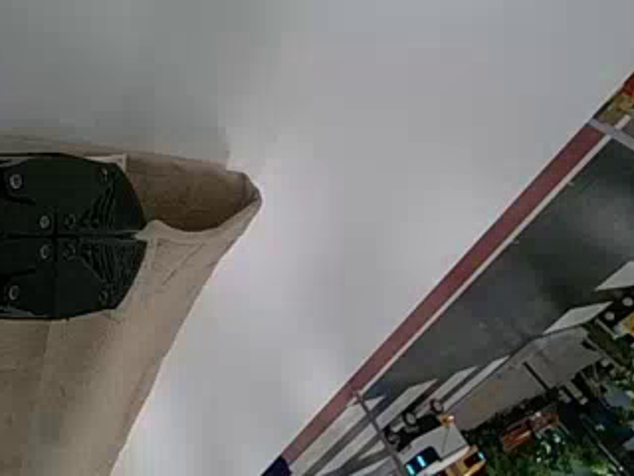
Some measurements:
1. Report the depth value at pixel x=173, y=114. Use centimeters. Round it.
25 cm
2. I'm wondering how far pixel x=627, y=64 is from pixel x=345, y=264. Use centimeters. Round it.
37 cm
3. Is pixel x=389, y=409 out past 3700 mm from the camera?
Yes
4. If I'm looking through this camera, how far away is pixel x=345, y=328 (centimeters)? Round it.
60 cm
